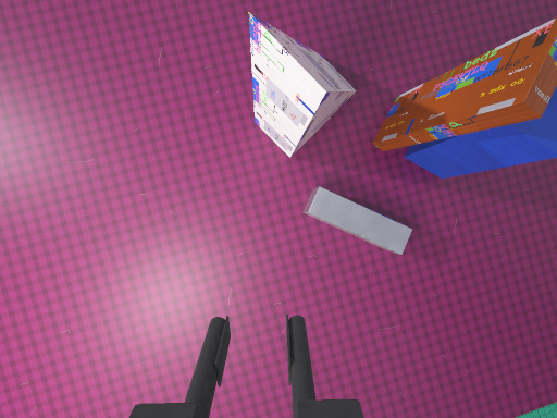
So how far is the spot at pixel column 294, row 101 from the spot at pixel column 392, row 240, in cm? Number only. 18.9
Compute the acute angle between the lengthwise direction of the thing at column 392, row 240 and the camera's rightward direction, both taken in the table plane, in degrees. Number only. 24
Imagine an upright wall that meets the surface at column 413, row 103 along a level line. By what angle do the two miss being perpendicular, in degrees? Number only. 79
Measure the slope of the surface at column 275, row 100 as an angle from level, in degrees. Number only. 90
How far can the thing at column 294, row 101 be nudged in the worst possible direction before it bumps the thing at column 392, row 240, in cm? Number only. 4.7
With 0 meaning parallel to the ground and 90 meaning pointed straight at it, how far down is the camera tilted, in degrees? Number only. 86
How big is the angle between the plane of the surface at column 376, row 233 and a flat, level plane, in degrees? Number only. 0
